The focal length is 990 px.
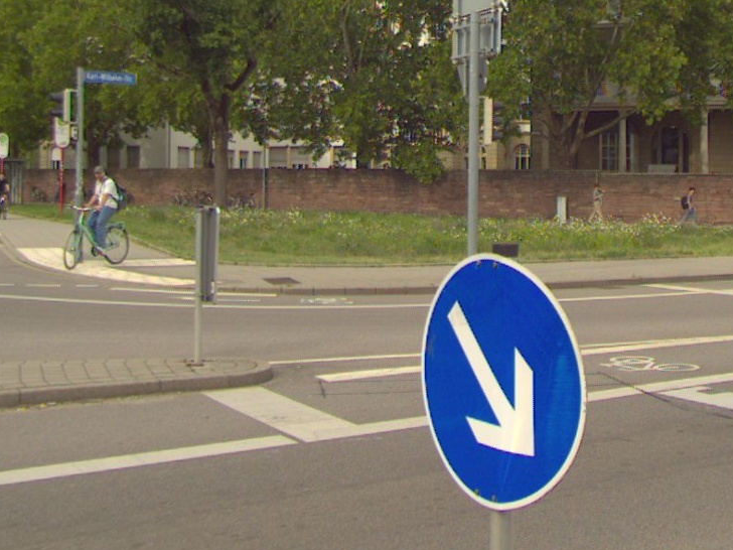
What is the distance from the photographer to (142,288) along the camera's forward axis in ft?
48.3

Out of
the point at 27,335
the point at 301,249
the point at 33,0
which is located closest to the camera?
the point at 27,335

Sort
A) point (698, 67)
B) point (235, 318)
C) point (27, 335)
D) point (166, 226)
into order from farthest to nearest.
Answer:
point (698, 67) → point (166, 226) → point (235, 318) → point (27, 335)

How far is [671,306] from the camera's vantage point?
13040mm

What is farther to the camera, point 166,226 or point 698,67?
point 698,67

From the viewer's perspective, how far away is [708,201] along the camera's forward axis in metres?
43.4

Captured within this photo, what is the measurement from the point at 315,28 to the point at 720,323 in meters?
41.2

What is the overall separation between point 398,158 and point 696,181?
14916 mm

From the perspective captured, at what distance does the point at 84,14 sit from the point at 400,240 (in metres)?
37.7

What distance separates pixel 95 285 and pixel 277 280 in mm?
2843

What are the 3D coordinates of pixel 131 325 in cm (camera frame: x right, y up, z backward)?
(-251, -51, -1095)

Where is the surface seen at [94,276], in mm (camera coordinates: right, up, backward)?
(-4255, 0, -15958)

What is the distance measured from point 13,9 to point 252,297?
169 ft

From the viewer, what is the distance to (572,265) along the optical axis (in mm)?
18673

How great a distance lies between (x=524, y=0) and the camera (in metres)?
41.7

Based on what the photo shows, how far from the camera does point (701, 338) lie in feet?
33.0

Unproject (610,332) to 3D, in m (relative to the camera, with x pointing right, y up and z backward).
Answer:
(2.58, -0.59, -10.44)

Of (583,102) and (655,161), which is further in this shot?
(655,161)

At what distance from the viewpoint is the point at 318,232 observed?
75.7ft

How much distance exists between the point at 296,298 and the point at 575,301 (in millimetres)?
3894

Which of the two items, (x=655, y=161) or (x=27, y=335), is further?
(x=655, y=161)

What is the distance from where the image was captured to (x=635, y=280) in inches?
679

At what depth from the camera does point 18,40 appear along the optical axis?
63.2 m
